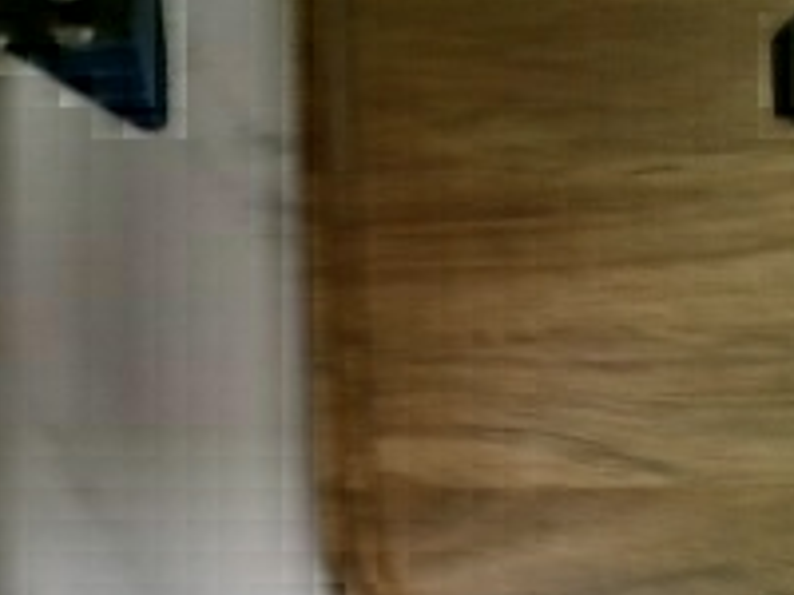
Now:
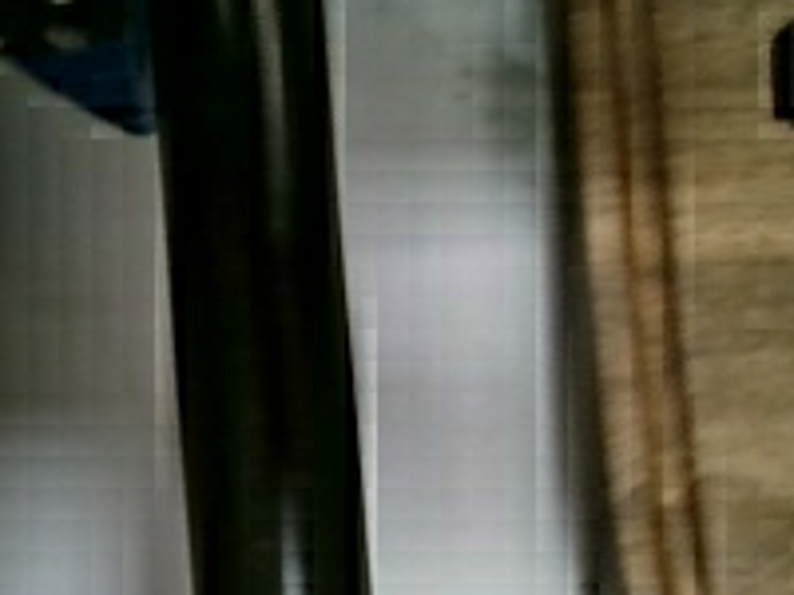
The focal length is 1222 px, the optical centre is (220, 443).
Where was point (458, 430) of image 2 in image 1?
[239, 442]
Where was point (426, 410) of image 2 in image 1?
[219, 428]
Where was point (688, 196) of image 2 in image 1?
[379, 291]
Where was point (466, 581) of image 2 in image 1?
[241, 541]
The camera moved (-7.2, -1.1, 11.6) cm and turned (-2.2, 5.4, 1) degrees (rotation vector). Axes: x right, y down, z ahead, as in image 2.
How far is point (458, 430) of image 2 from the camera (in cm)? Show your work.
Match in image 1: (239, 442)
Lens distortion: small
With the camera's turn undone = (239, 442) rotated by (2.2, -5.4, -1) degrees = (123, 396)
Shift in x = 123 - 458 = -335 px
Pixels from centre = 123 - 220 = -97 px
Depth = (focal length * move right - pixels from centre * move ahead) / shift = (1222 * (-7.2) - (-97) * 11.6) / (-335) = (-8798.4 - (-1125.2)) / (-335) = -7673.2 / (-335) = 22.9 cm
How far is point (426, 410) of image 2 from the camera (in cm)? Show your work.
Match in image 1: (219, 428)
Lens distortion: small
With the camera's turn undone = (219, 428) rotated by (2.2, -5.4, -1) degrees = (103, 382)
Shift in x = 103 - 426 = -323 px
Pixels from centre = 103 - 220 = -117 px
Depth = (focal length * move right - pixels from centre * move ahead) / shift = (1222 * (-7.2) - (-117) * 11.6) / (-323) = (-8798.4 - (-1357.2)) / (-323) = -7441.2 / (-323) = 23.0 cm
